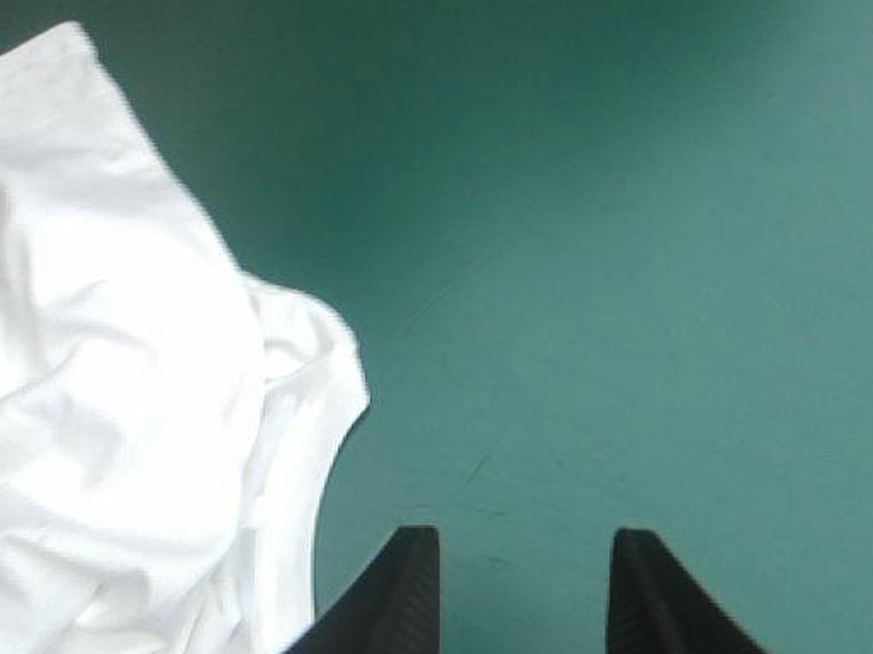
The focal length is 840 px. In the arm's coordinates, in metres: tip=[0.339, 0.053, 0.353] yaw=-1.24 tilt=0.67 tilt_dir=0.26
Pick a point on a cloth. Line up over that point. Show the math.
Cloth: pixel (168, 400)
Where the gripper would land: (477, 616)
Offset right in the picture ≈ -0.134 m
Offset up in the picture ≈ 0.084 m
Picture right, in the arm's axes = (cos(yaw), sin(yaw)) = (cos(-1.24), sin(-1.24)) = (0.325, -0.946)
Picture up, in the arm's axes = (-sin(yaw), cos(yaw)) = (0.946, 0.325)
Move = offset right * picture right + offset up * picture up = -0.134 * (0.325, -0.946) + 0.084 * (0.946, 0.325) = (0.036, 0.154) m
Goal = tip + move = (0.339, 0.053) + (0.036, 0.154) = (0.375, 0.207) m
Distance to move = sqrt(0.036^2 + 0.154^2) = 0.158 m
Lined up before moving (within 0.02 m)? 0.158 >= 0.02, so no
